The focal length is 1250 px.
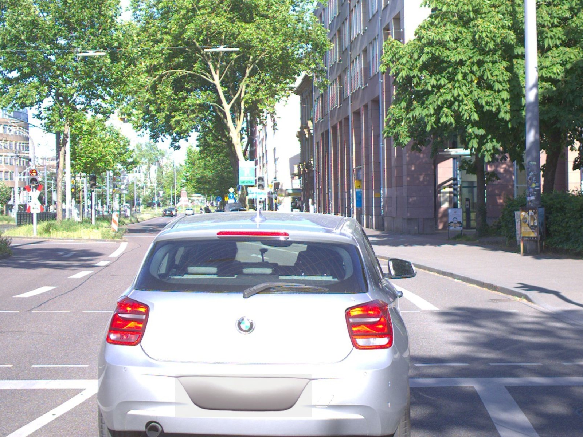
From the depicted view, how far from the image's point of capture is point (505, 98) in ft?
115

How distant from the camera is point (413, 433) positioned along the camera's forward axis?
8.04m

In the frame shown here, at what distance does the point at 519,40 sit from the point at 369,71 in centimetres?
4256

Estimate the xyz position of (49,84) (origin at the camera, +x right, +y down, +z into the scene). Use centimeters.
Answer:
(-1144, -631, 5921)

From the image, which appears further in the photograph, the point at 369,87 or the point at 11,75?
the point at 369,87

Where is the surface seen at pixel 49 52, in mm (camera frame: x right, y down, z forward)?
(-11138, -7593, 57519)

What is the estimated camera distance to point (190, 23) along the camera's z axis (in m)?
77.2

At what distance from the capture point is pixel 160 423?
639 cm

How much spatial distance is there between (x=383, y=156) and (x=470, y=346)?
57797mm

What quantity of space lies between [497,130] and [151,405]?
3116cm

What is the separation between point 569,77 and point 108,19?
1149 inches

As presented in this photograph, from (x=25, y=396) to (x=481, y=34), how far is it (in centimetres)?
2780

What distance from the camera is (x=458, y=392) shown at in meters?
9.90

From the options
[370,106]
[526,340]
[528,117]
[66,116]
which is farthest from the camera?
[370,106]

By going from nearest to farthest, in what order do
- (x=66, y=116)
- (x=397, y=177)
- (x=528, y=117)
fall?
(x=528, y=117) → (x=66, y=116) → (x=397, y=177)

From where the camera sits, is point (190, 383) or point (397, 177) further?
point (397, 177)

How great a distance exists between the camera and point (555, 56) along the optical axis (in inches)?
1419

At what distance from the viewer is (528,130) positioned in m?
40.4

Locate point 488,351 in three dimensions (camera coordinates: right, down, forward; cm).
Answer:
(206, 138, 1301)

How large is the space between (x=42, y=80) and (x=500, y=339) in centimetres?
4862

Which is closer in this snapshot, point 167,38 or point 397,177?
point 397,177

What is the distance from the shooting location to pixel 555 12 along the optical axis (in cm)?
3516

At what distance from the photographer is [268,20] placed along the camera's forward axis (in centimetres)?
7741
